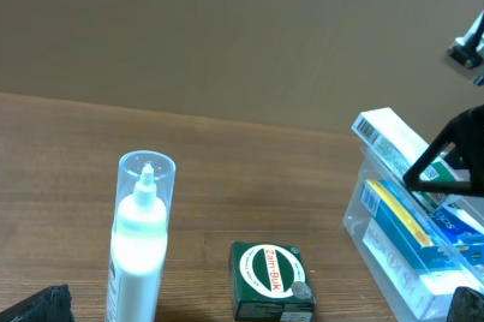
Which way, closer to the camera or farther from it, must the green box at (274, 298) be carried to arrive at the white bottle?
closer

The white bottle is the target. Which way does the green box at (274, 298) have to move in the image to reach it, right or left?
left

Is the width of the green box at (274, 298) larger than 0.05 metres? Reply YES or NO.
YES

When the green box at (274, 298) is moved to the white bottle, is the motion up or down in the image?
up

